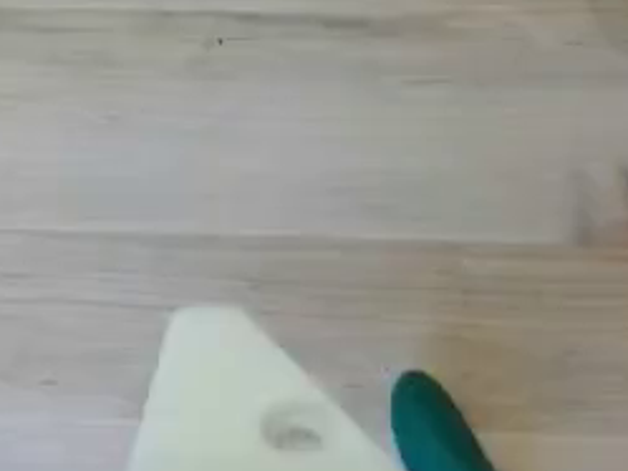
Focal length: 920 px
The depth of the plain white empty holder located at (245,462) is 4 in.
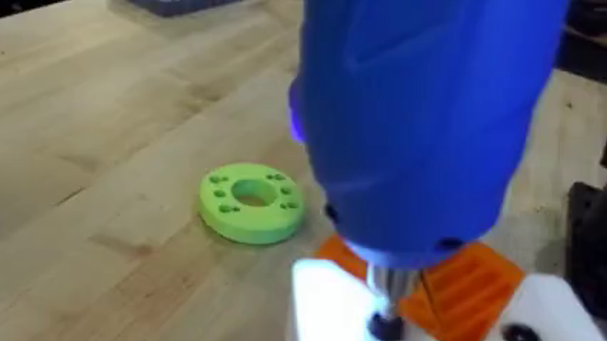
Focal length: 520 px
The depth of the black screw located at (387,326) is 4 in.
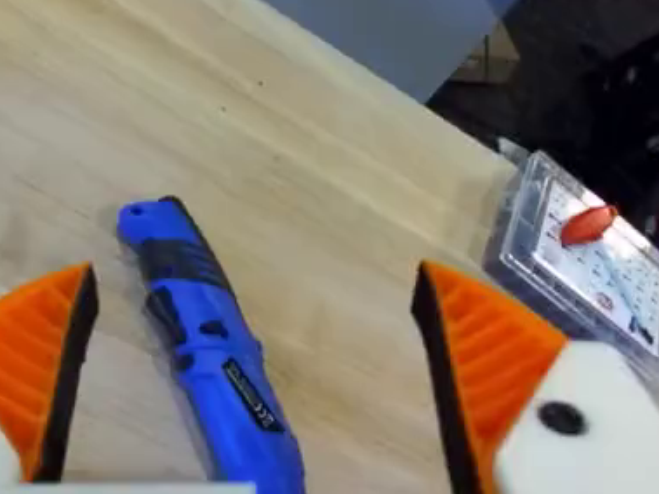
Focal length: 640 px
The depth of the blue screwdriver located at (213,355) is 14 in.
